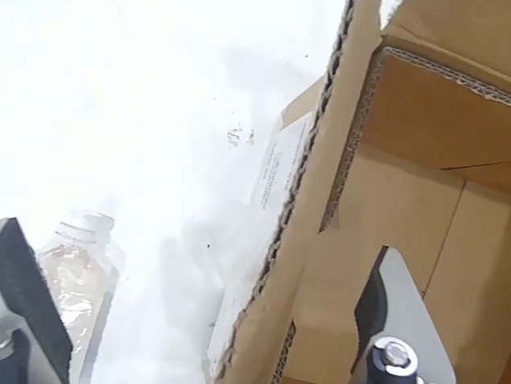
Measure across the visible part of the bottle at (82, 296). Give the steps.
True span ≈ 13.9 cm
Edge pixels: (71, 212), (92, 367)
Apparent span = √((92 − 71)² + (367 − 212)²) = 156 px
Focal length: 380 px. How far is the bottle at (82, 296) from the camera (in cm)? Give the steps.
Distance from the camera = focal length × true span ÷ apparent span = 380 × 13.9 ÷ 156 = 33.9 cm
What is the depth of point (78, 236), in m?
0.322
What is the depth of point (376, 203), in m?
0.332
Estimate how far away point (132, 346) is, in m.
0.341
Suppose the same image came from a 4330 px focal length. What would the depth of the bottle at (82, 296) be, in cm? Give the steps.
Distance from the camera = focal length × true span ÷ apparent span = 4330 × 13.9 ÷ 156 = 385.8 cm
